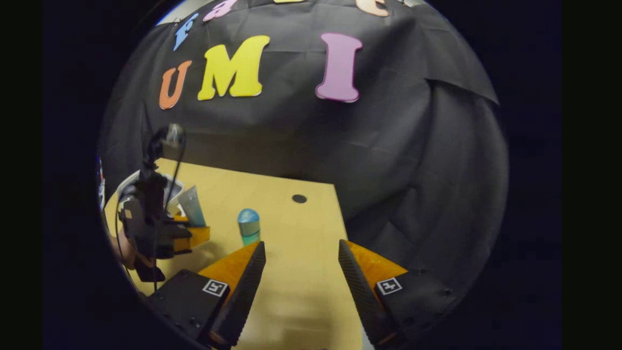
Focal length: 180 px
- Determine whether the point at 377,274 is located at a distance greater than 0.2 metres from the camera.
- nope
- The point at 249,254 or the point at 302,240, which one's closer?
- The point at 249,254 is closer to the camera.
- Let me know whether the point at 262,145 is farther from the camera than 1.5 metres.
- nope
